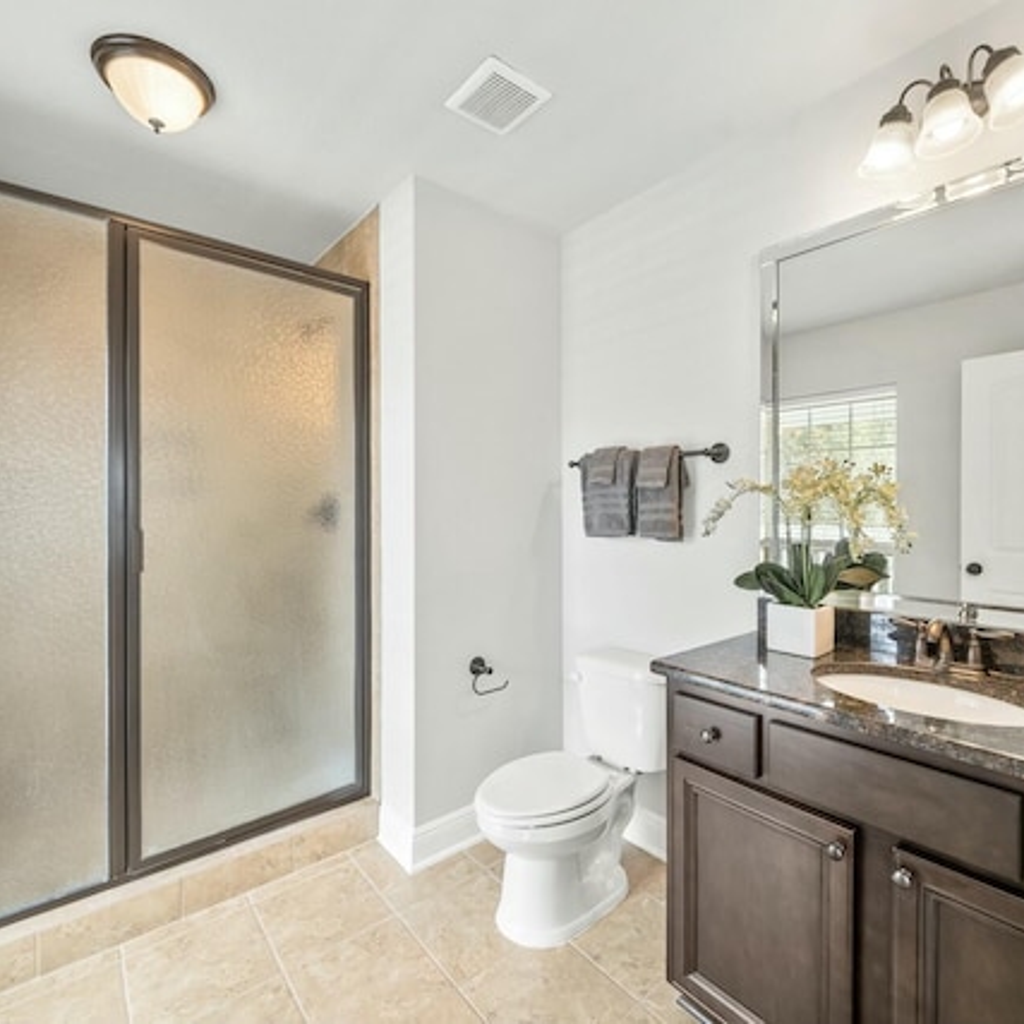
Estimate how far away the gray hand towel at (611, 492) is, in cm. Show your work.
Edge pixels: (608, 447), (606, 538)
Real span: about 34.0 cm
Span in the image = sqrt((608 - 606)^2 + (538 - 447)^2) = 91 px
Focal length: about 590 px
Depth = focal length * real span / span in the image = 590 * 34.0 / 91 = 220.4 cm
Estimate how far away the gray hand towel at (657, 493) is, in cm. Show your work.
Edge pixels: (660, 446), (660, 541)
Real span: about 33.3 cm
Span in the image = 541 - 446 = 95 px
Depth = focal length * real span / span in the image = 590 * 33.3 / 95 = 206.8 cm
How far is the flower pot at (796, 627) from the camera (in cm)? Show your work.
Edge pixels: (765, 630), (835, 630)
Real span: about 18.3 cm
Span in the image = 835 - 765 = 70 px
Depth = focal length * real span / span in the image = 590 * 18.3 / 70 = 154.2 cm
